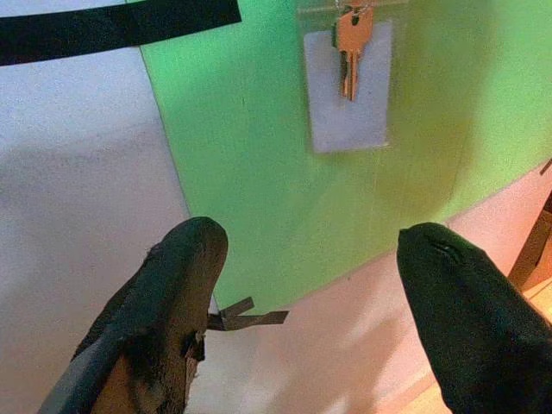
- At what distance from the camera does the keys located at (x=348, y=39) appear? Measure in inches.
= 7.2
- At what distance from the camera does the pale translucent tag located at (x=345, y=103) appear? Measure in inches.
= 8.5
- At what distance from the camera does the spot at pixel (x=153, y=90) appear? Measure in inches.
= 6.8
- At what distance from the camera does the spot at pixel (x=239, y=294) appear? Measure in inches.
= 11.3
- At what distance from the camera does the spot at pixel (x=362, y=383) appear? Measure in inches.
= 23.1
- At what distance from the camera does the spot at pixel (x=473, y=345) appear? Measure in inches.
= 2.6
